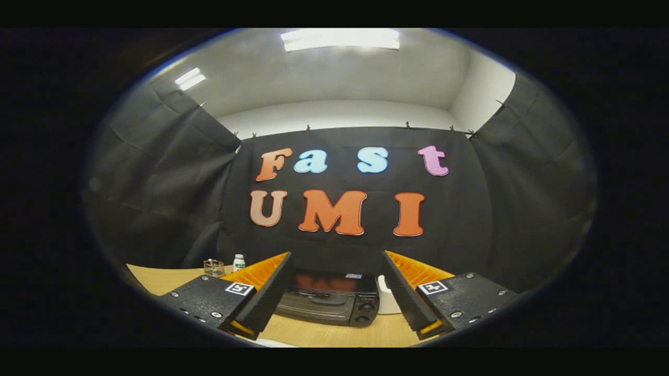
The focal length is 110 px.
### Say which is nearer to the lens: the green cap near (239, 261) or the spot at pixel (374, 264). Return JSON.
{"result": "green cap near (239, 261)"}

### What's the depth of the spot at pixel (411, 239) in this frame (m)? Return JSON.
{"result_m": 0.636}

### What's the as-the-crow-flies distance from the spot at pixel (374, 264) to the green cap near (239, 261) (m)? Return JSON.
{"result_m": 0.987}

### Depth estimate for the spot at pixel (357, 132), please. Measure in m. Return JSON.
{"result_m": 1.015}

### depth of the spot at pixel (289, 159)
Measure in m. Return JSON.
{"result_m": 0.949}

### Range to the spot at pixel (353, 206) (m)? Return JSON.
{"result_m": 0.827}

